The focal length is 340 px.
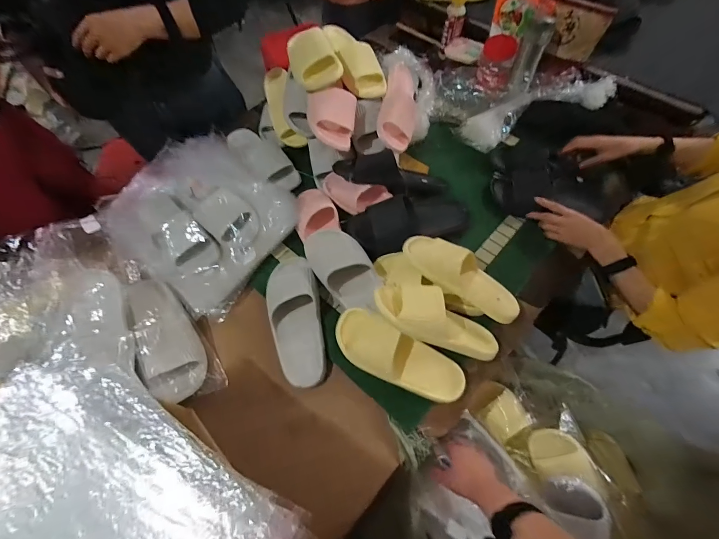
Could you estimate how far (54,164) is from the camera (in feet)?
3.751

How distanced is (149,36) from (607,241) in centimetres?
106.2

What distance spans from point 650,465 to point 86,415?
1.071 metres

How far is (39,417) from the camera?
399 mm

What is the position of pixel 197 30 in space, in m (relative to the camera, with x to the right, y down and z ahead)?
(-0.369, -0.545, 0.786)

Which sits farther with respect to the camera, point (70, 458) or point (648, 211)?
point (648, 211)

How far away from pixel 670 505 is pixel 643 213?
2.139 feet

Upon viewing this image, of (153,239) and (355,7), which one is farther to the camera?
(355,7)

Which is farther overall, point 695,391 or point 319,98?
point 695,391

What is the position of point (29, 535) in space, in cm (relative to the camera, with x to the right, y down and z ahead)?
(-33.9, 27.4, 35.4)

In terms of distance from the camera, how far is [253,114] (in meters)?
1.075

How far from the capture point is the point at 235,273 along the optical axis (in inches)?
31.04

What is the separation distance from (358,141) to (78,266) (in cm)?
71.2

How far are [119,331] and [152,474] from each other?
0.343 m

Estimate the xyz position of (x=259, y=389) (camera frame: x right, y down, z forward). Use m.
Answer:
(-0.205, 0.247, 0.705)

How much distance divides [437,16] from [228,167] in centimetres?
92.8

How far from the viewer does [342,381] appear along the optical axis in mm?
679

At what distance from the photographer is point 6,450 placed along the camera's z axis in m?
0.381

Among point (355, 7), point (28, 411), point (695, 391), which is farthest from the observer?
point (695, 391)

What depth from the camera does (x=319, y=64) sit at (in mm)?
788

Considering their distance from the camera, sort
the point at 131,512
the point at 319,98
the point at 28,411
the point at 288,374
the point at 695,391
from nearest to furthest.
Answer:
the point at 131,512 < the point at 28,411 < the point at 288,374 < the point at 319,98 < the point at 695,391

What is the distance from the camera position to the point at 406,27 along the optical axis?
1.251m

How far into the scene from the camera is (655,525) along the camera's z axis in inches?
29.44
